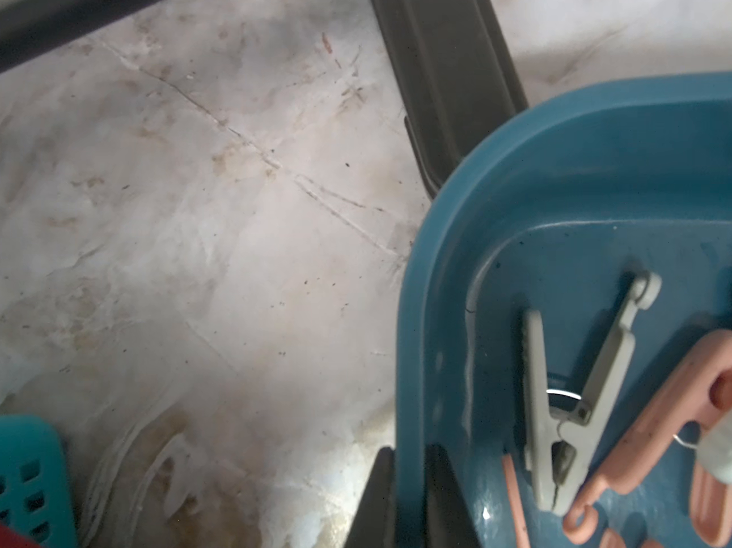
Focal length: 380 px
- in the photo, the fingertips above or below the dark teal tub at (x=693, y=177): below
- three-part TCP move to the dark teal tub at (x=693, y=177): right: 8 centimeters, up: 6 centimeters and forward: 5 centimeters
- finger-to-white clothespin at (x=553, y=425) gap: 5 centimeters
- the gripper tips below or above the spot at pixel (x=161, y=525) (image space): above
